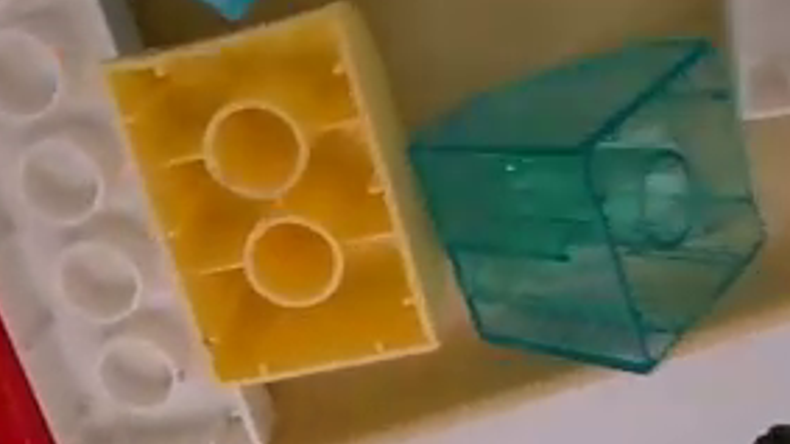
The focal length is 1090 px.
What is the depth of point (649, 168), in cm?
13.8
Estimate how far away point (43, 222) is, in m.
0.156
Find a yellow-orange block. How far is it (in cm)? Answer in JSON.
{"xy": [263, 135], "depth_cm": 14.0}
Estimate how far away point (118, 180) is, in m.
0.153
